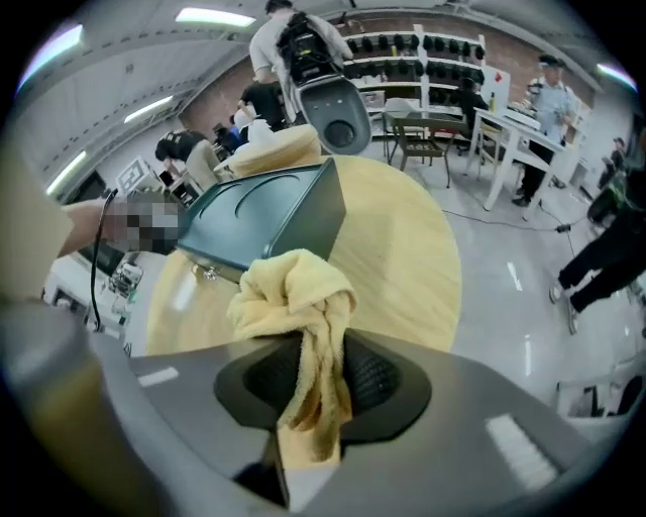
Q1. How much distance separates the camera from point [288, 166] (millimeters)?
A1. 293 mm

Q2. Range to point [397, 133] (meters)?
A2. 1.32 m

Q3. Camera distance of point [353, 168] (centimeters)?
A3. 30 cm

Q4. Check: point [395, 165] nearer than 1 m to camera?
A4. nope

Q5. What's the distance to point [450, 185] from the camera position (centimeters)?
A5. 128 cm

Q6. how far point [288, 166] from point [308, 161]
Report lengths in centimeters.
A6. 5 cm

